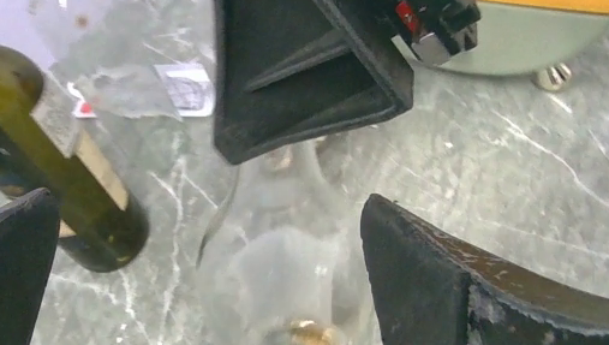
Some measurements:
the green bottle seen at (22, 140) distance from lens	30.4cm
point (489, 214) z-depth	40.9cm
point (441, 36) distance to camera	13.2cm
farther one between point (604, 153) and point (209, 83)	Point (209, 83)
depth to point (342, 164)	45.8cm
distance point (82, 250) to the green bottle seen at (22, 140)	12.6cm
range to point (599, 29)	38.8cm
